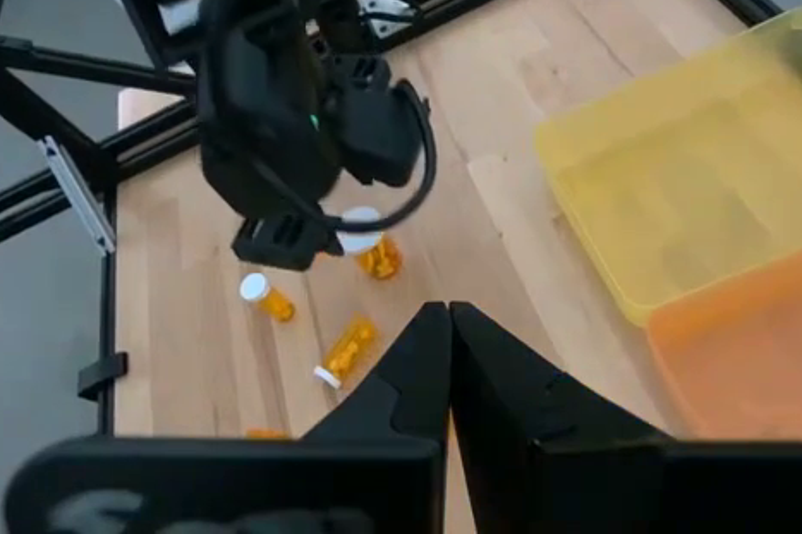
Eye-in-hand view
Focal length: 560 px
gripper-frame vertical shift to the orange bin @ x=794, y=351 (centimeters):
down 16
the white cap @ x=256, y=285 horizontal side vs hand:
left
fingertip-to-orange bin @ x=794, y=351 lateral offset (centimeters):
right 27
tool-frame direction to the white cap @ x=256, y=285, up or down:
down
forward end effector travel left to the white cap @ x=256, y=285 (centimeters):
35
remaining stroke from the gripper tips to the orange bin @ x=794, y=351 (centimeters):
23
